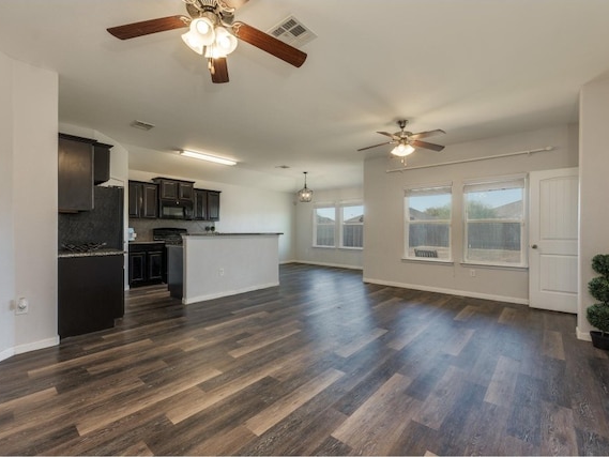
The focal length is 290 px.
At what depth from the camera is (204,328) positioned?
3.50 meters

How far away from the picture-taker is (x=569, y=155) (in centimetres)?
419

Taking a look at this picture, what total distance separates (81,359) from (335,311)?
2903 millimetres

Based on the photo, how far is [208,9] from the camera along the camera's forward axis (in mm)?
1780

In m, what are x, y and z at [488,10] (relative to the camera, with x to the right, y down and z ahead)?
(1.31, -1.55, 2.03)

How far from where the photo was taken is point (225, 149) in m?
5.61

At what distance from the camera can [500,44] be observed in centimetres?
240

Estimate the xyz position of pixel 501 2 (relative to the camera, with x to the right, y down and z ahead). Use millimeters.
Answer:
(1360, -1557, 1967)

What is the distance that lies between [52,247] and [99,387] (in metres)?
1.66

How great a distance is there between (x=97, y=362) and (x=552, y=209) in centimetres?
588

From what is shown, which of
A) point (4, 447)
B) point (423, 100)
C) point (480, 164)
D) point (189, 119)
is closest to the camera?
point (4, 447)

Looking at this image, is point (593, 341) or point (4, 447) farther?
point (593, 341)

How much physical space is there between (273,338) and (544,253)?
4.16 m

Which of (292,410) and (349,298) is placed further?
(349,298)

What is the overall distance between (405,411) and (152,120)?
4.57 metres

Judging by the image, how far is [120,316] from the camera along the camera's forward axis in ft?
12.0

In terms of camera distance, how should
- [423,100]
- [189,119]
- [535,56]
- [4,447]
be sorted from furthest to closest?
[189,119]
[423,100]
[535,56]
[4,447]

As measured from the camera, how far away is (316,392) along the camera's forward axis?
2.14 metres

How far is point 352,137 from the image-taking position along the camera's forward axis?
485cm

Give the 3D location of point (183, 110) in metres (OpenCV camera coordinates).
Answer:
(-1.59, -1.55, 3.84)

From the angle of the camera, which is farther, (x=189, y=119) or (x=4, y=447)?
(x=189, y=119)

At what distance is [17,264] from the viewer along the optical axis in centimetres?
281

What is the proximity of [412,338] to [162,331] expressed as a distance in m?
2.86
